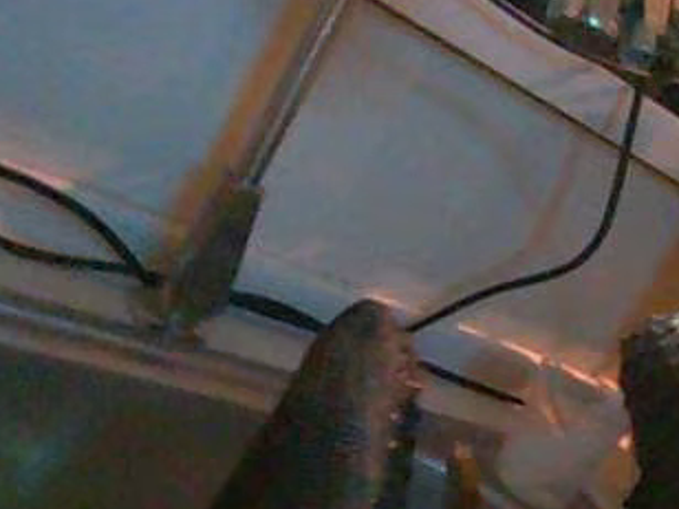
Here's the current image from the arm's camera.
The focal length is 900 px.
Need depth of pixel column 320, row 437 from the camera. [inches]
Approximately 2.8 in
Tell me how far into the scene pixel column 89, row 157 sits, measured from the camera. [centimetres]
Approximately 47.9 cm
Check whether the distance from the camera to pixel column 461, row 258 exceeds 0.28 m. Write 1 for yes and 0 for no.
1
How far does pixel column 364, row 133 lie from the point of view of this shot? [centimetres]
Approximately 51.8 cm
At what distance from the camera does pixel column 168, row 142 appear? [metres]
Approximately 0.485 m
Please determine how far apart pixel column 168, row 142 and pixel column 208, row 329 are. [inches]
Approximately 4.0 in
